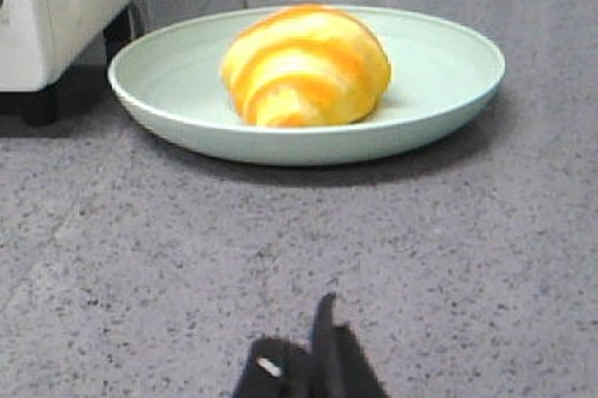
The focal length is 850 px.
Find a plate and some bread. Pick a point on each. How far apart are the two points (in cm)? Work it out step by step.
Plate: at (445, 66), depth ≈ 45.7 cm
Bread: at (307, 66), depth ≈ 38.3 cm
Gap in the image plane ≈ 7.6 cm
Depth gap = 45.7 − 38.3 = 7.4 cm
Straight-line distance = √(gap in the image plane² + depth gap²) = √(7.6² + 7.4²) = 10.6 cm
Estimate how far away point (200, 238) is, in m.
0.325
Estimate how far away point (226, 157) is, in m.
0.367
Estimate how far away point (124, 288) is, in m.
0.295
